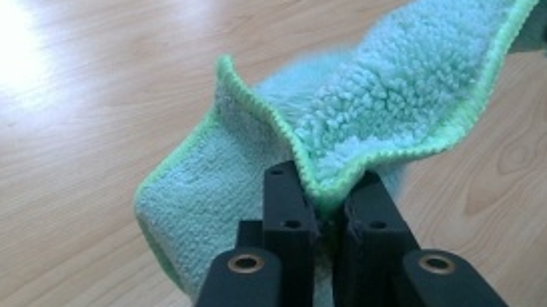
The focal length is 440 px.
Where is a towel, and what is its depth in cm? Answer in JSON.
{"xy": [377, 101], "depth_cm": 11.0}
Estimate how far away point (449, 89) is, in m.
0.112
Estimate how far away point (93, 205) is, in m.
0.249
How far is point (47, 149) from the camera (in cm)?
27.5
